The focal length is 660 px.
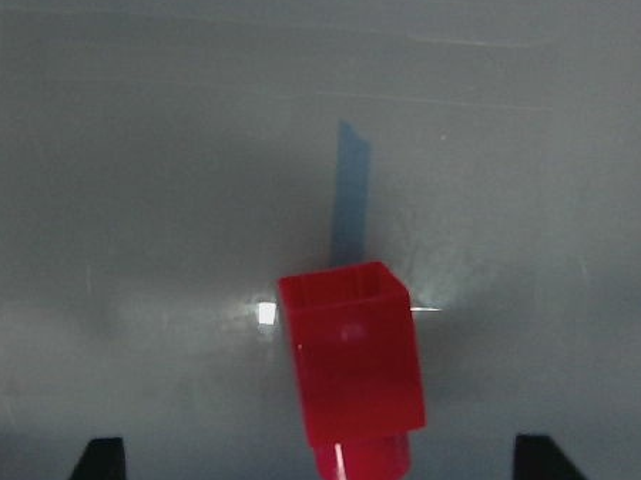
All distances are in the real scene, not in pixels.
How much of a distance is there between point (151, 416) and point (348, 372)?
6.9 centimetres

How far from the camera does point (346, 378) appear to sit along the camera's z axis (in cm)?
16.7

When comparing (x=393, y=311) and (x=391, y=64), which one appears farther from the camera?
(x=391, y=64)

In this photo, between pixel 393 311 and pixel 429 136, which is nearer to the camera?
pixel 393 311

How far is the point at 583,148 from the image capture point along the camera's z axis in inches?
8.06

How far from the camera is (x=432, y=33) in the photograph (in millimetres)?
190

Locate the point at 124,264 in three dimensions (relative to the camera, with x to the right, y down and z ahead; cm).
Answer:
(-5.7, 0.7, 18.8)

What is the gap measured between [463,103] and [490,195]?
2.9cm

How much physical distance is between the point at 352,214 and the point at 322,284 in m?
0.026

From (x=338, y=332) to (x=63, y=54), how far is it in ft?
0.345

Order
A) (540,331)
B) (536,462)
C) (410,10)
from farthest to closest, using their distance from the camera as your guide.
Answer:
1. (540,331)
2. (410,10)
3. (536,462)

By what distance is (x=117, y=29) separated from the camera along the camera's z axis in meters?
0.175

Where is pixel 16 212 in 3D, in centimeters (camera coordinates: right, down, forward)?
(-8.6, -0.8, 18.0)

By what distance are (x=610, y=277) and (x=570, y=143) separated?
0.045m

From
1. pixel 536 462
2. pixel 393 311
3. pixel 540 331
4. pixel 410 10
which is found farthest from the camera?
pixel 540 331

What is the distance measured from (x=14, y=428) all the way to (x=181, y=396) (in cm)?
5.0

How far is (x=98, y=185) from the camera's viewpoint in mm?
183

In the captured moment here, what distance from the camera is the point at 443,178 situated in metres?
0.199

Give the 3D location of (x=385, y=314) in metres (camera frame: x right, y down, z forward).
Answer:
(0.016, 0.018, 0.167)

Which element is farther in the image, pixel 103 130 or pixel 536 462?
pixel 103 130

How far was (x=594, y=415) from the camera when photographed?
0.224 m

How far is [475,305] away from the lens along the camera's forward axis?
0.209 metres

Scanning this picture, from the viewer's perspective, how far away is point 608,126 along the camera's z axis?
0.672 feet
